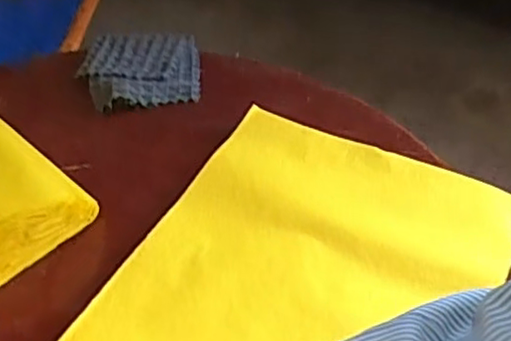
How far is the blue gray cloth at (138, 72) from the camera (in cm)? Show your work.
Opposite edges: (76, 75), (200, 64)
Real size ≈ 13.1 cm
Size in pixels = √((200 − 76)² + (75 − 64)²) = 124 px
Focal length ≈ 660 px
Distance = focal length × real size ÷ size in pixels = 660 × 13.1 ÷ 124 = 69.7 cm
